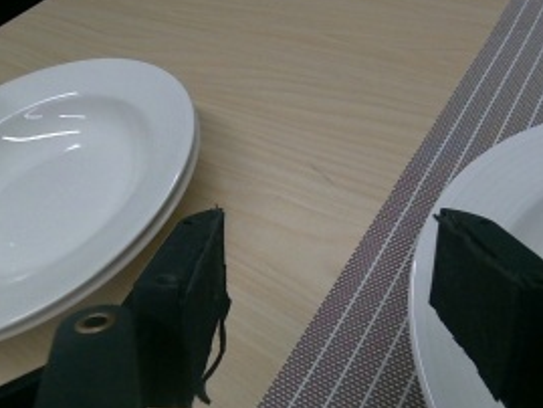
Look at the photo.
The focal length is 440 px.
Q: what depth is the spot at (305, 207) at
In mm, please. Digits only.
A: 248
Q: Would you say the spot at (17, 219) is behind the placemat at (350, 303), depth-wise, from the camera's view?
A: yes
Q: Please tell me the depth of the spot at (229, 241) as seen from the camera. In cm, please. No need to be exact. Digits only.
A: 24
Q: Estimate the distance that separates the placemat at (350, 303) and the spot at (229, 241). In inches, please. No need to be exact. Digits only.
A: 3
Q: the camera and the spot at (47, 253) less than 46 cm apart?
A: yes
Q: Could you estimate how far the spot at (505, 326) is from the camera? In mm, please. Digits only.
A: 69
